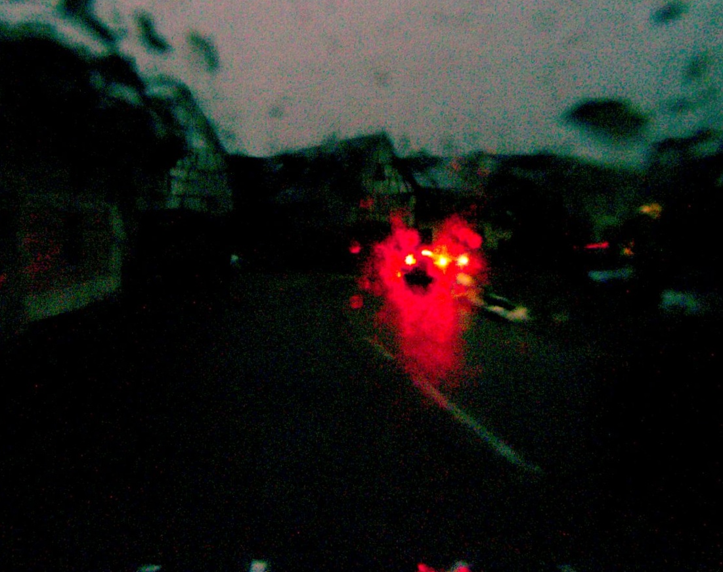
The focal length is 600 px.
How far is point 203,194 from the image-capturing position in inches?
1316

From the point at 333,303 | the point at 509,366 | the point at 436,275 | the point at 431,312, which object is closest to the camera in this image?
the point at 509,366

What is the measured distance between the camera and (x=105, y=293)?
1438 cm

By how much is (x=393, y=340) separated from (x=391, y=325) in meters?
2.24

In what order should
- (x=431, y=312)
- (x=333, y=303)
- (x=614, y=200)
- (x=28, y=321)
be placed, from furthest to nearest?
(x=614, y=200) > (x=333, y=303) > (x=431, y=312) > (x=28, y=321)

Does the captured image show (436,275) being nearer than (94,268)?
No

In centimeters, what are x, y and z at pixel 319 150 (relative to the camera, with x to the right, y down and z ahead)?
(-335, -989, 4363)

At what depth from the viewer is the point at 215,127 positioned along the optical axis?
33.4 meters

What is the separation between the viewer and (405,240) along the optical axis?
4178 cm

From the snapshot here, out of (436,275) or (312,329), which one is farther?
(436,275)

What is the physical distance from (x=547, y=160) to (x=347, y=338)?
194 ft

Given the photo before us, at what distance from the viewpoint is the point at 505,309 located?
1591 centimetres

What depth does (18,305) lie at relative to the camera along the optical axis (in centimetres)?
1003

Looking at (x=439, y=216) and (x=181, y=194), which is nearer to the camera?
(x=181, y=194)

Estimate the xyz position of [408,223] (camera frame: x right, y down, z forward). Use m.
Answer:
(2.87, -4.26, 41.95)

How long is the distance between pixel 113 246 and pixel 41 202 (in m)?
4.50

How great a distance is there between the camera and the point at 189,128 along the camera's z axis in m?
32.5

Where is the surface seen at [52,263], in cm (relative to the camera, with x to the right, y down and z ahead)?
(-629, -43, 1126)

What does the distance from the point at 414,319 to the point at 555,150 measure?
57.9 metres

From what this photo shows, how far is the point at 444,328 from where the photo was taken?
13.0 m

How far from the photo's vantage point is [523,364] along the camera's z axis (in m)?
9.11

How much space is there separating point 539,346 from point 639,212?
2048cm

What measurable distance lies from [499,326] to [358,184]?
2571 cm
